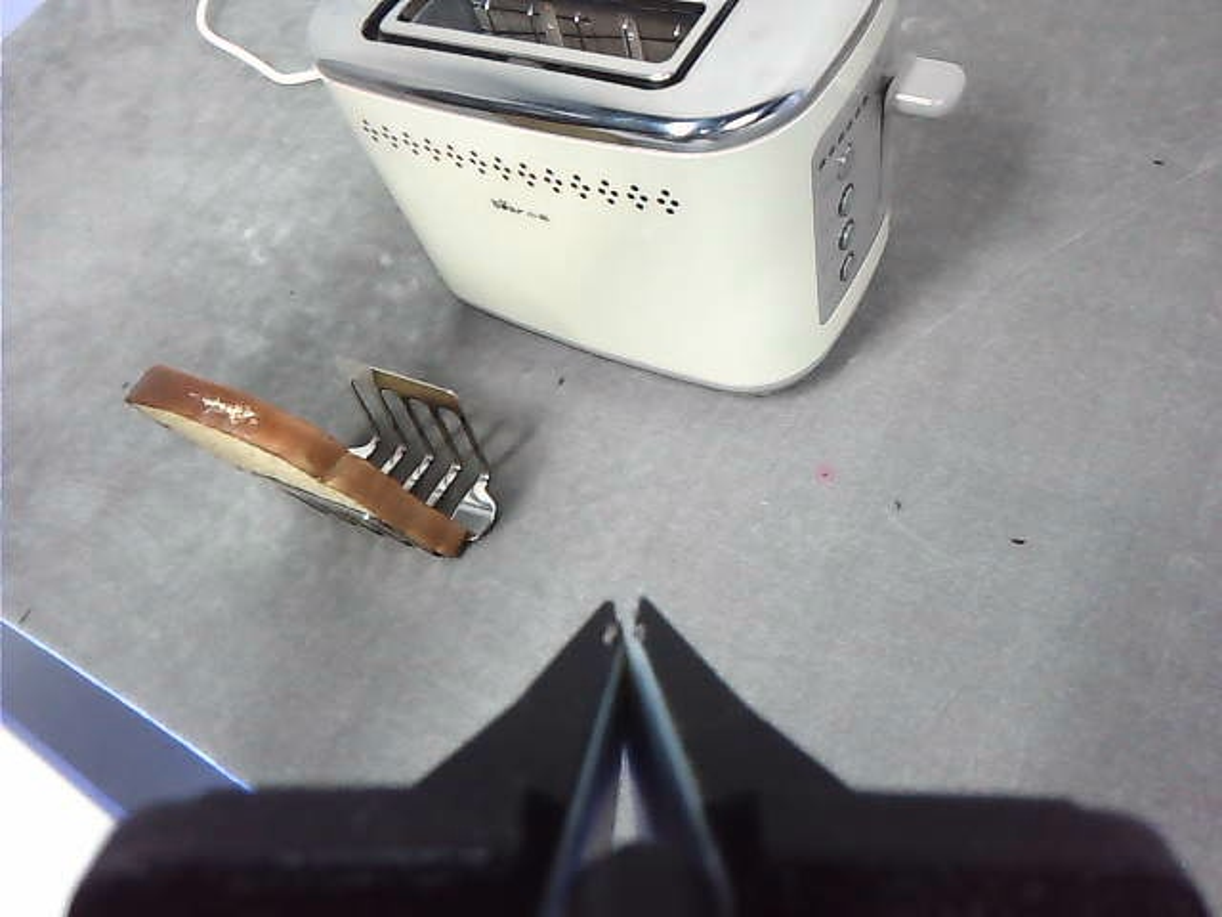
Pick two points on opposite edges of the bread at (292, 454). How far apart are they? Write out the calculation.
Physical span: about 16.2 cm
Edges: (142, 379), (464, 540)
Span in the image = sqrt((464 - 142)^2 + (540 - 379)^2) = 360 px
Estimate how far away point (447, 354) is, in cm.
51.8
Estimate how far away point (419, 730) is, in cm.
40.4
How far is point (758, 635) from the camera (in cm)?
39.0
